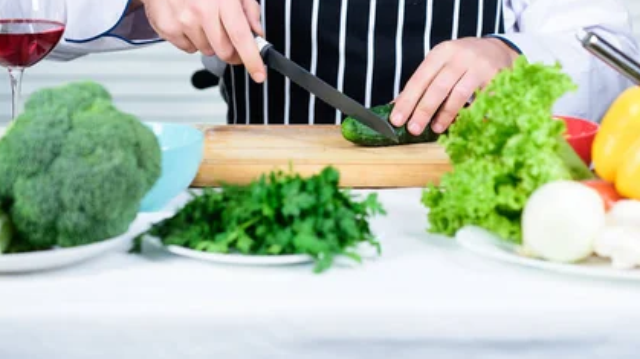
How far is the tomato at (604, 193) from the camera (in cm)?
176.4
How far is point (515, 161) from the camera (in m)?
1.769
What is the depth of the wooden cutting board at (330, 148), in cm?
206.4
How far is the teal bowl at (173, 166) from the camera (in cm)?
186.4
